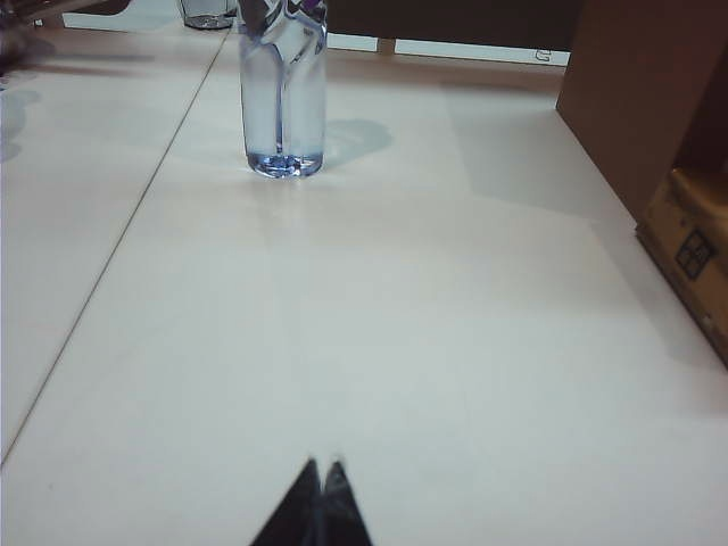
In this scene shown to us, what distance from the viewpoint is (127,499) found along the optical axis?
20.8cm

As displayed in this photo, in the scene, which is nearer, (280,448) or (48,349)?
(280,448)

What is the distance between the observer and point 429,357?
279 mm

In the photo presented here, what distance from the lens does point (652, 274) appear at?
35.3cm

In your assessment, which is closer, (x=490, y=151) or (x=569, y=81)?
(x=490, y=151)

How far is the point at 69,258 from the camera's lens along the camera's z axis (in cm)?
31.5

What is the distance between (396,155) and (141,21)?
0.46m

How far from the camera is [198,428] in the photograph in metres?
0.23

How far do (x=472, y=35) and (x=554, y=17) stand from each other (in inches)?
4.00

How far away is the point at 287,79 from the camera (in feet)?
1.19

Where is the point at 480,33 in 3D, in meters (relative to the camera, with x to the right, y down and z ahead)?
(0.134, -0.303, 0.651)

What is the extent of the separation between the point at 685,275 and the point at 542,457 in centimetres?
17.0

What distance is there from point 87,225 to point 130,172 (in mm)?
72

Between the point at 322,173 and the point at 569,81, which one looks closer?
the point at 322,173

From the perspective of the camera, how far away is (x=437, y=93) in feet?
1.91

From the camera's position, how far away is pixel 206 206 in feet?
1.22

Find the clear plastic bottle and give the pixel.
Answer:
(284, 104)

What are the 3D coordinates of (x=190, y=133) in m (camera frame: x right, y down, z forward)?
(-0.161, -0.124, 0.454)
